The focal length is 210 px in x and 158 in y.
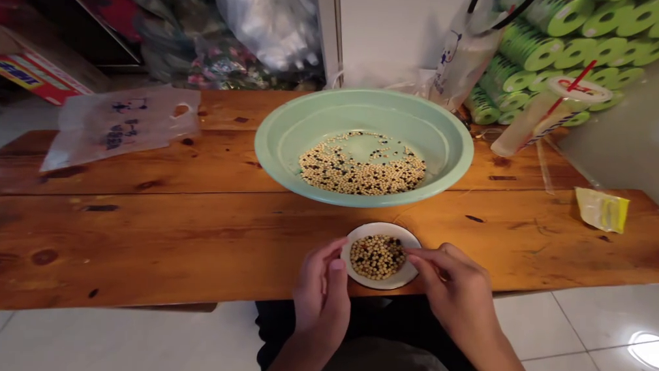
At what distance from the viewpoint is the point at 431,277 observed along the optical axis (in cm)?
19.1

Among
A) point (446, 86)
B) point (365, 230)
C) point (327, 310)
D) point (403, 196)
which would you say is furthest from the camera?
point (446, 86)

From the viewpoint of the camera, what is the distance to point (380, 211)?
352mm

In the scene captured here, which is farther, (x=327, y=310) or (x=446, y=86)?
(x=446, y=86)

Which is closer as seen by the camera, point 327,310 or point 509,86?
point 327,310

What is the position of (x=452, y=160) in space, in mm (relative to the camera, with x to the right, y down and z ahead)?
(209, -58, 325)

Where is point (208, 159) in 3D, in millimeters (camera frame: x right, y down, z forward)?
(-245, -70, 476)

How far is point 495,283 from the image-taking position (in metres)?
0.258

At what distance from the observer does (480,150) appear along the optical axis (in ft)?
1.383

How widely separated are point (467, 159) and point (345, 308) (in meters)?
0.297

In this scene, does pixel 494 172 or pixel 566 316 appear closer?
pixel 494 172

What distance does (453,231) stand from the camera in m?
0.317

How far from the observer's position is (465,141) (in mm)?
308

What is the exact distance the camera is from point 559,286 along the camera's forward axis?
245mm

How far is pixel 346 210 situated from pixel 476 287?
0.768 ft

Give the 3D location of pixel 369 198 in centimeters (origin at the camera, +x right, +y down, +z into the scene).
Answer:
(5.2, 2.3, 26.0)

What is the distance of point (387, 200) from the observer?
256mm

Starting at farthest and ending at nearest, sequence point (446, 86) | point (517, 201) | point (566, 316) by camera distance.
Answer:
point (566, 316) → point (446, 86) → point (517, 201)

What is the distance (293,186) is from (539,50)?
494 millimetres

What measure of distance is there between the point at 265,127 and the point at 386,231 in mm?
287

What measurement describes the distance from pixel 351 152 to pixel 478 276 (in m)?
0.358

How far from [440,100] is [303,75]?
0.737 meters

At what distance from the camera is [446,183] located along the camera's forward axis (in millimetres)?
257
